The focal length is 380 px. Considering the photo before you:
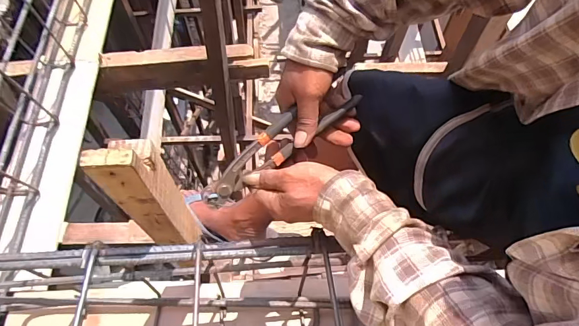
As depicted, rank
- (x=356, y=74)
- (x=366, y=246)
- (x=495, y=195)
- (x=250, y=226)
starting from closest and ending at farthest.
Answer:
1. (x=366, y=246)
2. (x=495, y=195)
3. (x=356, y=74)
4. (x=250, y=226)

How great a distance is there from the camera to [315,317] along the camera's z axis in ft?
2.467

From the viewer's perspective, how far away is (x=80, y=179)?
1.427 meters

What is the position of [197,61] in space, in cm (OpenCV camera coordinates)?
(-26.6, -29.4, 109.1)

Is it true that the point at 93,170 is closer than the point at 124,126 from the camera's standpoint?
Yes

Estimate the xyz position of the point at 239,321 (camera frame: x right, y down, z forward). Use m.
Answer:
(-0.100, 0.314, 0.751)

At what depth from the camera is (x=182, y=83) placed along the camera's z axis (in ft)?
3.801

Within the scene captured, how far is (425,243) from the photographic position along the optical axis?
34.0 centimetres

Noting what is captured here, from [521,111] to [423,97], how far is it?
10.8 cm

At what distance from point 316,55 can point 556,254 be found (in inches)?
10.92

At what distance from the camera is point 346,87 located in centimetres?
49.9

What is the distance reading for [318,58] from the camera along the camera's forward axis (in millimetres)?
404

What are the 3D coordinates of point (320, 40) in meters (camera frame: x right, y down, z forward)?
(0.033, -0.129, 0.399)

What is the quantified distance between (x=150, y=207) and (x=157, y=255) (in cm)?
6.2

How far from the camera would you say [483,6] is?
1.226 ft

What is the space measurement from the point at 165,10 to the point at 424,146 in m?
2.441

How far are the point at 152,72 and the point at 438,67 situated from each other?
82.7 centimetres

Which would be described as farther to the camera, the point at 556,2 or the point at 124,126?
the point at 124,126

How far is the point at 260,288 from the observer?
0.772 metres

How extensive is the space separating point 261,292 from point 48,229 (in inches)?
29.93

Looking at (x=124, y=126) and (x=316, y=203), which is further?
(x=124, y=126)

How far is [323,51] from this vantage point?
40.5cm

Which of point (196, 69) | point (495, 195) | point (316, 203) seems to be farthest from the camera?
point (196, 69)
